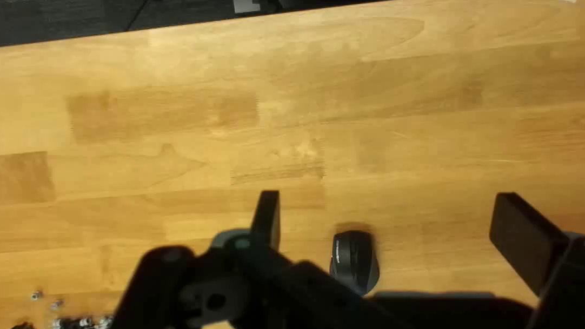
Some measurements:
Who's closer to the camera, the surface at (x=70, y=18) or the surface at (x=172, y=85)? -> The surface at (x=172, y=85) is closer.
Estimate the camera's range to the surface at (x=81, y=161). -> Roughly 596 millimetres.
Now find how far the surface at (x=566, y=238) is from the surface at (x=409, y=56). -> Around 422 millimetres.
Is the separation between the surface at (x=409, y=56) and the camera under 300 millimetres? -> no
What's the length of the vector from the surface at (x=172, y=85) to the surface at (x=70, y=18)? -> It comes to 1241 millimetres.
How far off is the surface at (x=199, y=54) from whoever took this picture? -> 539 millimetres from the camera.
